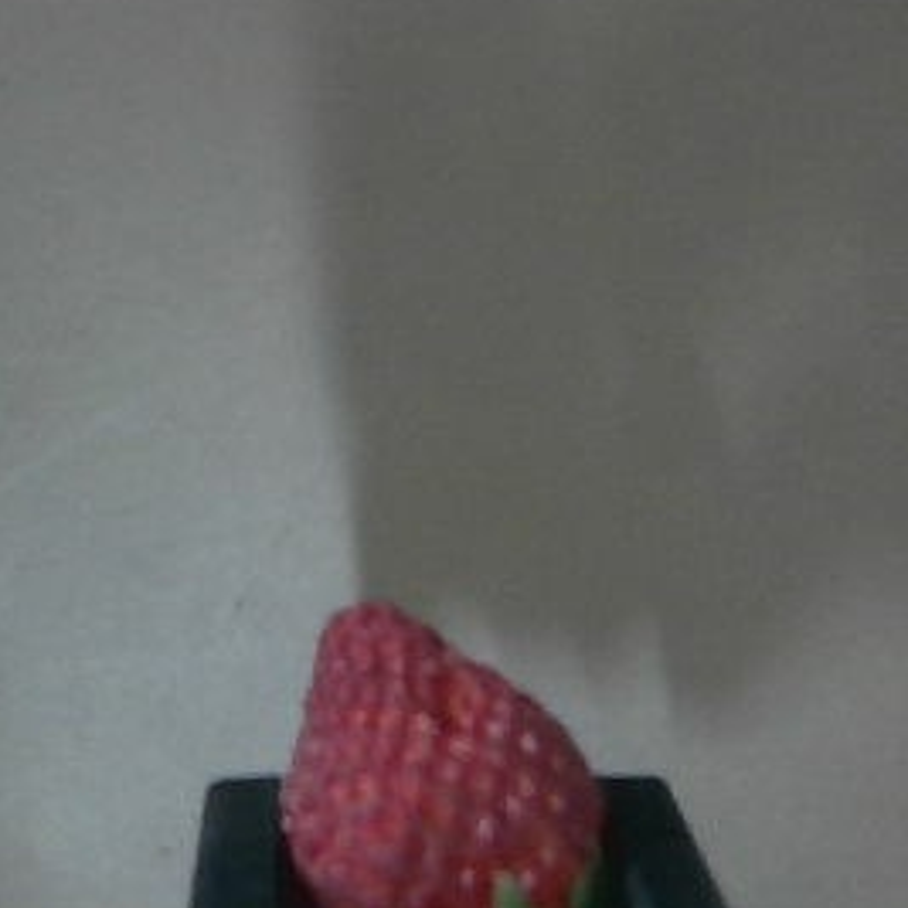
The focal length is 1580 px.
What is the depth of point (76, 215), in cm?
17.4
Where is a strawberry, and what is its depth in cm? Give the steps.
Position in the image: (436, 794)
Endpoints: (283, 828), (599, 812)
Size in the image = sqrt((599 - 283)**2 + (828 - 812)**2) = 316 px
True size ~ 2.7 cm
Distance from the camera = focal length * true size / size in the image = 1580 * 2.7 / 316 = 13.5 cm
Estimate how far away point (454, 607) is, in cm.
17.6
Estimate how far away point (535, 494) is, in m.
0.172
